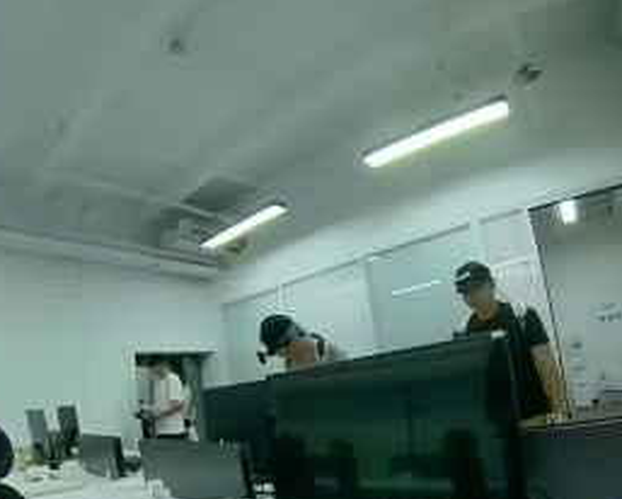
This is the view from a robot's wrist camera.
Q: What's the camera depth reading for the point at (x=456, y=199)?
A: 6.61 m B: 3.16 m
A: B
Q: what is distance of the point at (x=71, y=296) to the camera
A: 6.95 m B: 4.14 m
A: B
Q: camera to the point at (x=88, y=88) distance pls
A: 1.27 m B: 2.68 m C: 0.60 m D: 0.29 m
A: B
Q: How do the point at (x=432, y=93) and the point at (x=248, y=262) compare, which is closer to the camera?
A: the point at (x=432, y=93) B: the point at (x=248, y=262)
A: A
